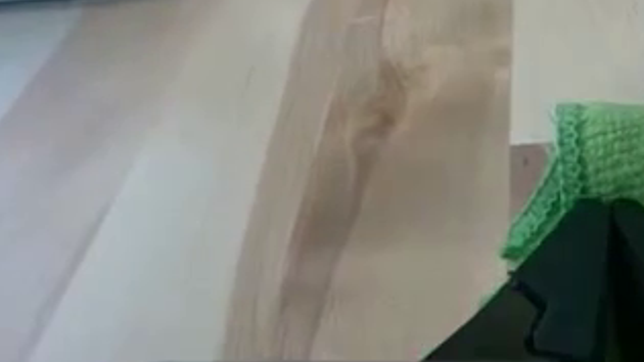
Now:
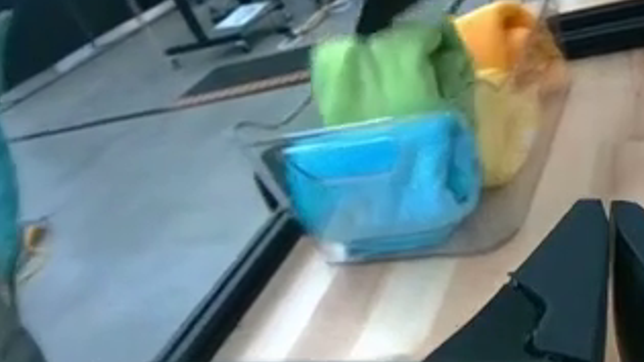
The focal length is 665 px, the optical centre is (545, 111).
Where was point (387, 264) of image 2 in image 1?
out of view
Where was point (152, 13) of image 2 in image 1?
out of view
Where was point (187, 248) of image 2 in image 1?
out of view
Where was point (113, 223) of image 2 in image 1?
out of view
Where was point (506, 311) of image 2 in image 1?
on the gripper
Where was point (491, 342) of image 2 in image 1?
on the gripper
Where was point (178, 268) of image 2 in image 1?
out of view
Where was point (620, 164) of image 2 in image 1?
out of view
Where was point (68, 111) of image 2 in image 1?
out of view
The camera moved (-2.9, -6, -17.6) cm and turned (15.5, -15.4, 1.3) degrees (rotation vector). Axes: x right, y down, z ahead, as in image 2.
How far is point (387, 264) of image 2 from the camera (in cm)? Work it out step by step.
Match in image 1: out of view, so can't triangulate
Depth by eye ≈ 42.4 cm
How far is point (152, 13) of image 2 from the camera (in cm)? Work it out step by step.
Match in image 1: out of view, so can't triangulate
Depth by eye ≈ 496.0 cm
